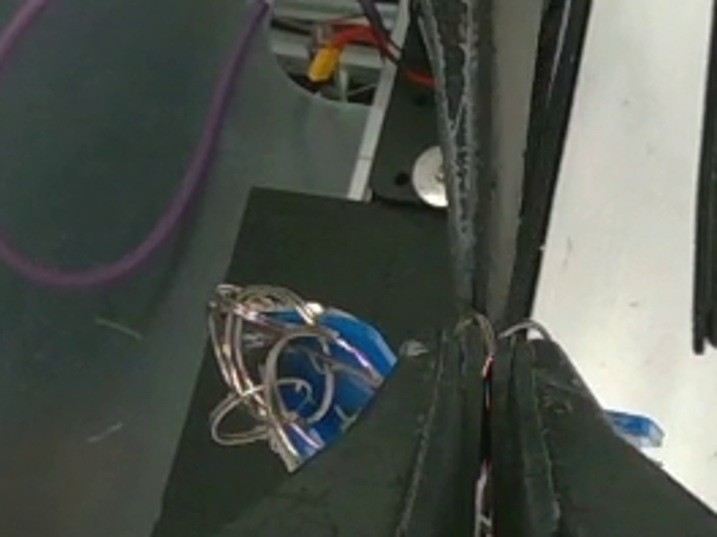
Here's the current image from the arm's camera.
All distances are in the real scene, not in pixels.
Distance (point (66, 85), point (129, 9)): 49 mm
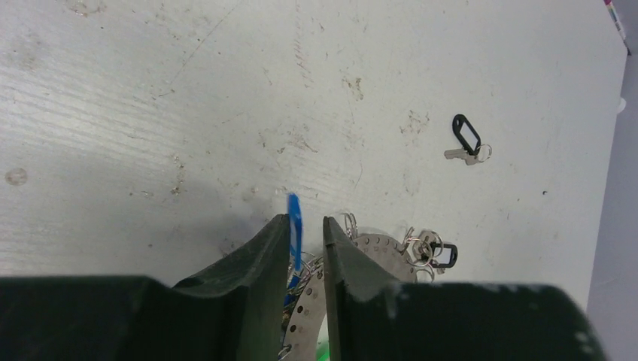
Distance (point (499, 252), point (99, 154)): 377 mm
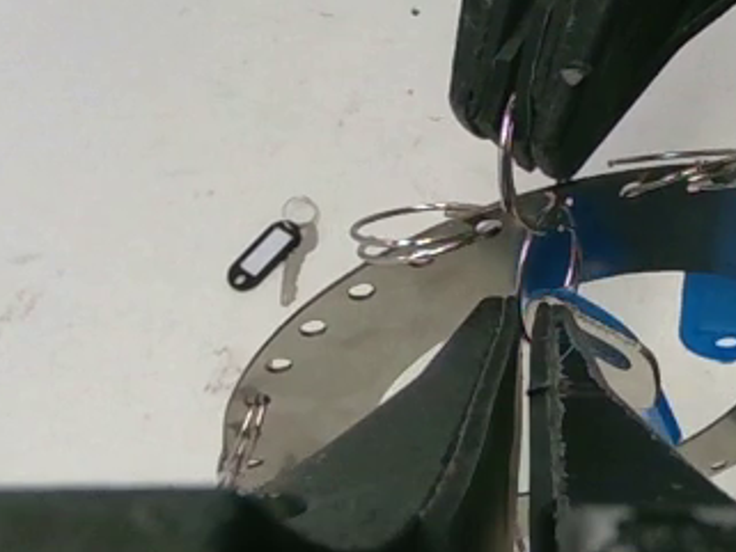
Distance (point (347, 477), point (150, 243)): 529 mm
